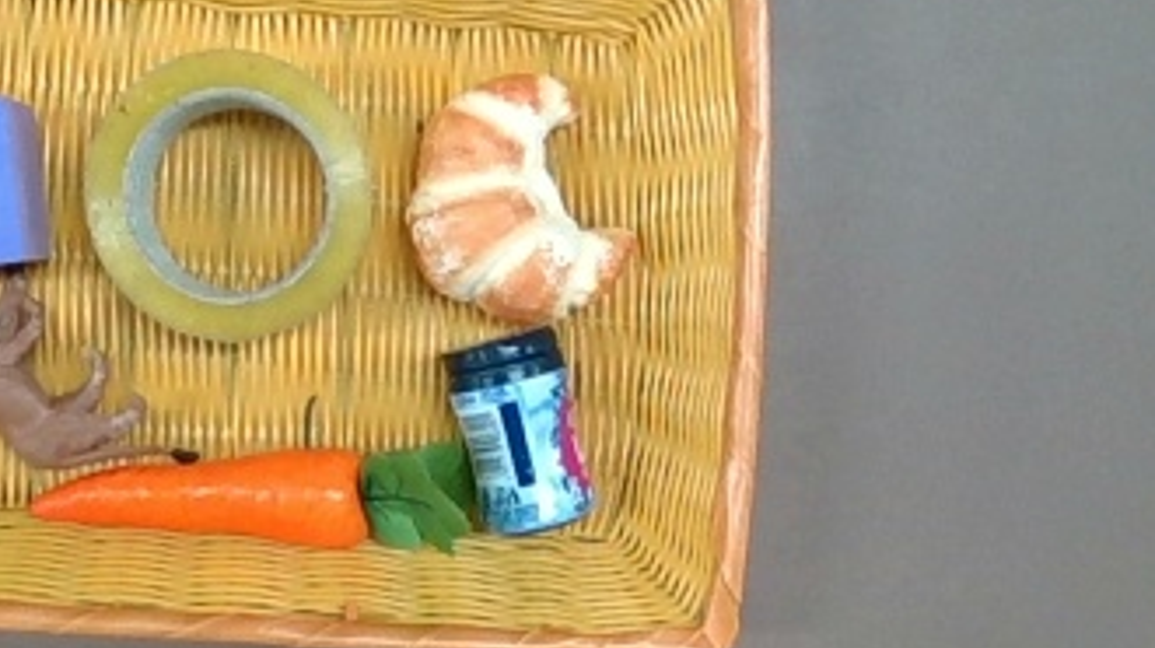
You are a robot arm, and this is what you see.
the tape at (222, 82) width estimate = 11 centimetres.
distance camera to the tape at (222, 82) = 52 centimetres.
